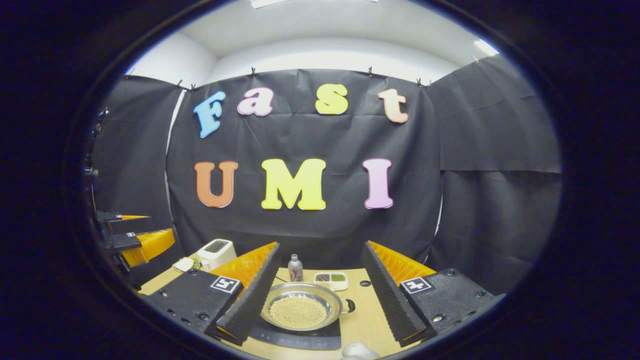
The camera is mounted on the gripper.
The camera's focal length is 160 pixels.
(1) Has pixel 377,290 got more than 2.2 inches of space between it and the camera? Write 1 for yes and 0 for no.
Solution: 1
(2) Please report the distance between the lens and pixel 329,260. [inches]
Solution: Its depth is about 34.0 inches.
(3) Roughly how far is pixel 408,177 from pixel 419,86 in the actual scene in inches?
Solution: The distance is about 33.3 inches.
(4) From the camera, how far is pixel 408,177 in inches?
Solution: Around 33.5 inches.
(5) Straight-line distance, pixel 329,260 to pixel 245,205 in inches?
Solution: approx 23.9 inches
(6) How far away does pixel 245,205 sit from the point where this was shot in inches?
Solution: 33.4 inches.
